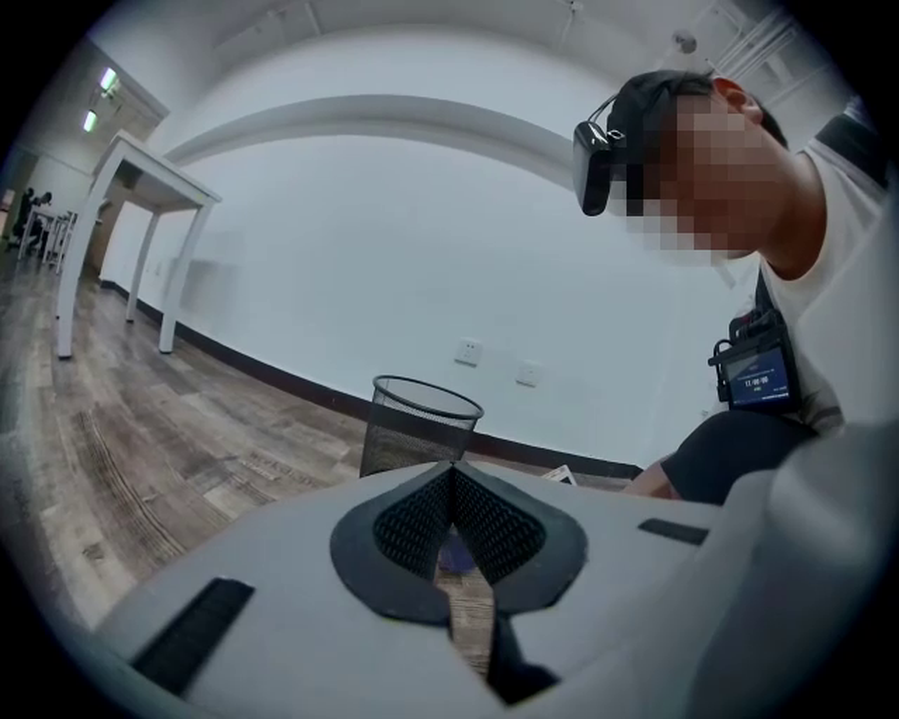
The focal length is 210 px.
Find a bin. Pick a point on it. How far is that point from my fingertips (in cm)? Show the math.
Where the fingertips would meet: at (465, 456), depth ≈ 11.0 cm
Bin: at (420, 421), depth ≈ 34.2 cm
Forward = object depth − fingertip depth = 34.2 − 11.0 = 23.2 cm
Right of the fingertips ≈ -5.9 cm
Down from the fingertips ≈ 5.2 cm
Total distance = √(forward² + right² + down²) = √(23.2² + (-5.9)² + 5.2²) = 24.5 cm
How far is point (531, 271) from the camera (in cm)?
81.6
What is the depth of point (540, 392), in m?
0.840
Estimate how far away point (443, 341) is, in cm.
81.2
